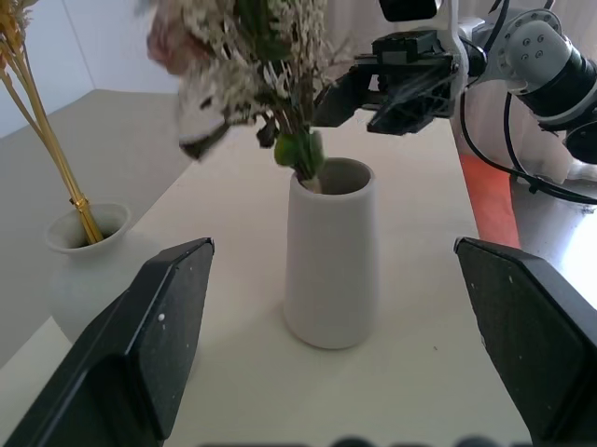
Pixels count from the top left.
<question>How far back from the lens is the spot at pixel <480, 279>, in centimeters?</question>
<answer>9.0 centimeters</answer>
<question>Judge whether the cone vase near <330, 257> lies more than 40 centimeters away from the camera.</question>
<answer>no</answer>
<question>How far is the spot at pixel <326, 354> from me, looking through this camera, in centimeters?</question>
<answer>28.8 centimeters</answer>
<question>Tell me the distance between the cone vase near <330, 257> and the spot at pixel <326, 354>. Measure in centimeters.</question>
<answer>9.2 centimeters</answer>
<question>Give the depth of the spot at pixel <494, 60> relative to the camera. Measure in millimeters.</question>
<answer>315 millimeters</answer>
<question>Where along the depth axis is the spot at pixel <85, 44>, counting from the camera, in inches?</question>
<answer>32.1 inches</answer>
